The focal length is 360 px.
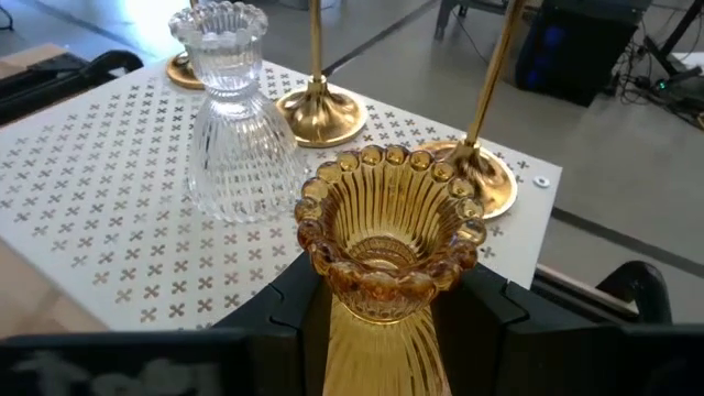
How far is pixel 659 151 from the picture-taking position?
6.331 ft

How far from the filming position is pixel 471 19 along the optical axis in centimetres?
304.0

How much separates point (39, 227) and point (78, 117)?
99 millimetres

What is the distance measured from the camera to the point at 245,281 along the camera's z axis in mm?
163

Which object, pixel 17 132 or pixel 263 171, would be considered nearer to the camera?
pixel 263 171

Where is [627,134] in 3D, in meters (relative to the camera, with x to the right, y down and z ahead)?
(1.601, -0.341, 2.034)

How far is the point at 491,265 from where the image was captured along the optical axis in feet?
0.573

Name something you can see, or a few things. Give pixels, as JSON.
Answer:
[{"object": "amber glass holder", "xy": [378, 238]}, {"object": "brass candlestick", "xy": [473, 175]}]

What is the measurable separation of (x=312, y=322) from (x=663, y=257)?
1883 mm

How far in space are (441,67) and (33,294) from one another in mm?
2541

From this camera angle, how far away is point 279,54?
246.1 centimetres

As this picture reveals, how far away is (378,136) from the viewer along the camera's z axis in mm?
242

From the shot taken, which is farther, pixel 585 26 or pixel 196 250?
pixel 585 26

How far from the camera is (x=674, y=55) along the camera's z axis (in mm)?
2379

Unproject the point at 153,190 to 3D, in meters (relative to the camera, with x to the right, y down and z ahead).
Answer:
(-0.110, -0.002, 0.199)

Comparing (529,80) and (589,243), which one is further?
(529,80)

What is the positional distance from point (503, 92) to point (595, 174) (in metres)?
0.786

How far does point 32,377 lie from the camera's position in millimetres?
33
